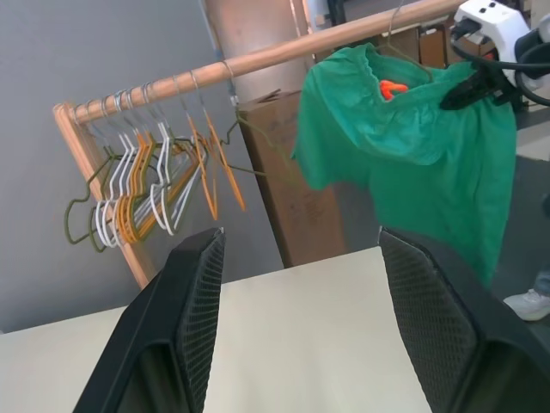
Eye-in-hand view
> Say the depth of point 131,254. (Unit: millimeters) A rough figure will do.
In this image, the depth of point 131,254 is roughly 563 mm.
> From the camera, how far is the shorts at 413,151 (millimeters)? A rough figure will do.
From the viewpoint of this photo, the shorts at 413,151 is 451 mm away.
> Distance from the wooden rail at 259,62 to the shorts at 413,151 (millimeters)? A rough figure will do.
In the real scene, the shorts at 413,151 and the wooden rail at 259,62 are separated by 239 mm, point to point.
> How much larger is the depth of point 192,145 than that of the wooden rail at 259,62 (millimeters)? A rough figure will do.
Seen from the camera, point 192,145 lies further off than the wooden rail at 259,62 by about 96 mm.
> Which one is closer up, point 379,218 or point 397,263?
When point 379,218 and point 397,263 are compared by distance to the camera, the closer is point 397,263.
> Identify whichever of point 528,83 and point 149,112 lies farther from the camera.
Of the two, point 528,83 and point 149,112, the farther is point 149,112.
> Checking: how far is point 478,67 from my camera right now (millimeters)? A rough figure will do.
The estimated depth of point 478,67 from the camera is 368 mm.
